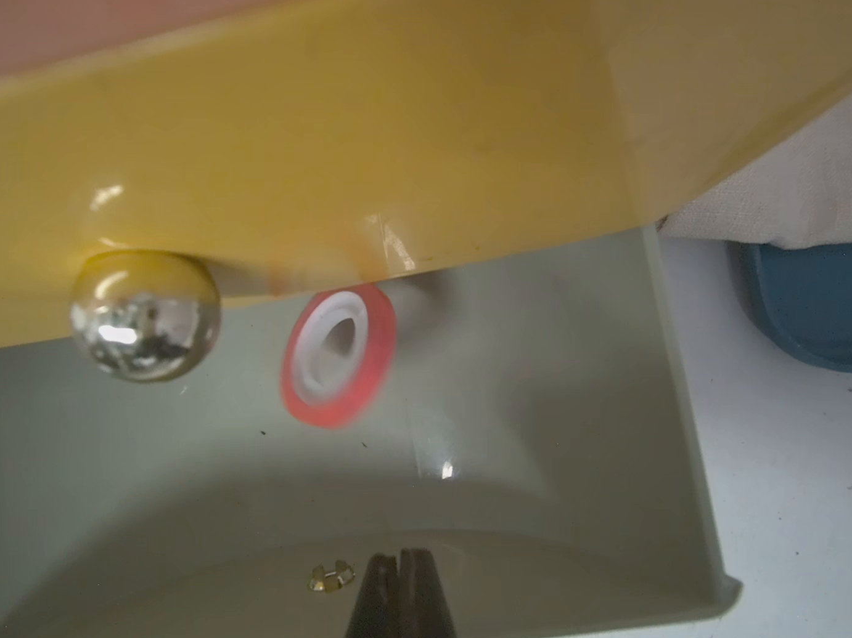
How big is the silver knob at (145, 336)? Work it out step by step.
Physical size ≈ 2.0 cm
Edge pixels: (145, 251), (145, 382)
Size in the image = 382 − 251 = 131 px
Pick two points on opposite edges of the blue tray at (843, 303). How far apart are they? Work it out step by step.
Physical size ≈ 5.3 cm
Edge pixels: (832, 245), (836, 369)
Size in the image = √((836 − 832)² + (369 − 245)²) = 124 px
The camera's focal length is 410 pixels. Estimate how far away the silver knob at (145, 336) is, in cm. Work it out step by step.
Depth = focal length × physical size / size in the image = 410 × 2.0 / 131 = 6.3 cm
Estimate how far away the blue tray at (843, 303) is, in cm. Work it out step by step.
Depth = focal length × physical size / size in the image = 410 × 5.3 / 124 = 17.5 cm
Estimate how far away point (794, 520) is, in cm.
18.2
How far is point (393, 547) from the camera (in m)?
0.160
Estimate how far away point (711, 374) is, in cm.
19.0
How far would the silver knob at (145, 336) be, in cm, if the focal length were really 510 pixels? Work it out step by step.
Depth = focal length × physical size / size in the image = 510 × 2.0 / 131 = 7.8 cm
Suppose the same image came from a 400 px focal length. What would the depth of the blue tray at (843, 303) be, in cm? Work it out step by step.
Depth = focal length × physical size / size in the image = 400 × 5.3 / 124 = 17.1 cm
